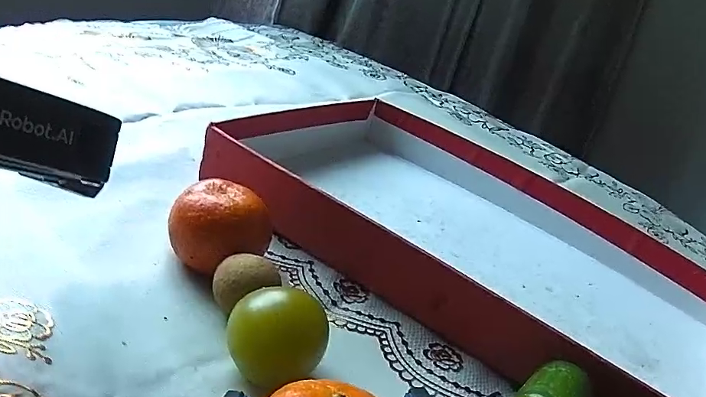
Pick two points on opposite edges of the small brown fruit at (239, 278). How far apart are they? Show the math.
Actual span ≈ 2.5 cm
Endpoints: (212, 292), (271, 262)
Span in the image = √((271 − 212)² + (292 − 262)²) = 66 px
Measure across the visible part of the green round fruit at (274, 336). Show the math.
Actual span ≈ 3.5 cm
Endpoints: (229, 353), (326, 317)
Span in the image = √((326 − 229)² + (353 − 317)²) = 103 px
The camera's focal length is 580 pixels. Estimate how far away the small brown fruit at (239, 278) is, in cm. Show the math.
Distance from the camera = focal length × actual span / span in the image = 580 × 2.5 / 66 = 22.0 cm
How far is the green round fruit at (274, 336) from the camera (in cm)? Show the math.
Distance from the camera = focal length × actual span / span in the image = 580 × 3.5 / 103 = 19.7 cm
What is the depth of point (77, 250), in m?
0.225
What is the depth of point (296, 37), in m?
0.707
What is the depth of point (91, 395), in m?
0.162
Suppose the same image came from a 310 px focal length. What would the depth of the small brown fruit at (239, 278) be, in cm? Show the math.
Distance from the camera = focal length × actual span / span in the image = 310 × 2.5 / 66 = 11.7 cm
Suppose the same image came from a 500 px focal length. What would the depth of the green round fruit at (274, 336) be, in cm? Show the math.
Distance from the camera = focal length × actual span / span in the image = 500 × 3.5 / 103 = 17.0 cm
